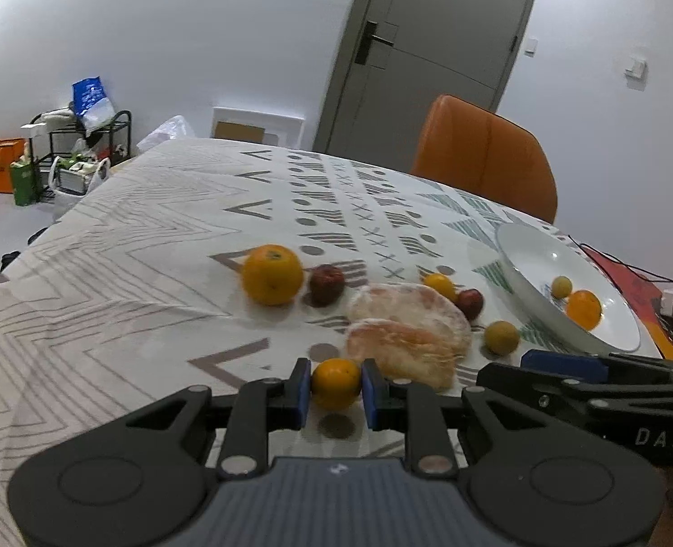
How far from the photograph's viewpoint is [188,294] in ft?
0.630

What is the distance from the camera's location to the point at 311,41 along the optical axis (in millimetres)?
1309

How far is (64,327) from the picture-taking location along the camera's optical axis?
0.469ft

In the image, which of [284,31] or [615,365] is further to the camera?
[284,31]

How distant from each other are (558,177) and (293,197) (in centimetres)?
126.4

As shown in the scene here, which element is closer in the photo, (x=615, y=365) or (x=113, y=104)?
(x=615, y=365)

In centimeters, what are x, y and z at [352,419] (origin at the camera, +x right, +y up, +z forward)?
(0.8, -7.2, 15.6)

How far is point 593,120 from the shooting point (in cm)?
89.3

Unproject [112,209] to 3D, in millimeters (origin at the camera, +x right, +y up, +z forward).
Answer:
(-196, 58, 243)

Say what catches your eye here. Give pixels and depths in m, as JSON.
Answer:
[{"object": "closed door", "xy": [423, 62], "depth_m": 1.391}, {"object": "yellow-green fruit", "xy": [502, 338], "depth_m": 0.216}]

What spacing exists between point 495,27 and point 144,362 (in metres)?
1.968

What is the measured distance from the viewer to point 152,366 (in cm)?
14.6

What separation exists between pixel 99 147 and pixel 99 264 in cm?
171.2

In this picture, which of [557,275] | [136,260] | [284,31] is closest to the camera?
[136,260]

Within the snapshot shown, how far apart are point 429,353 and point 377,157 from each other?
5.385 ft

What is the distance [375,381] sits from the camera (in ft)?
0.372

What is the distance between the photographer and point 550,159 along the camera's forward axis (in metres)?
1.152

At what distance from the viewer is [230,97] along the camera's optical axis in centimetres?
143.0
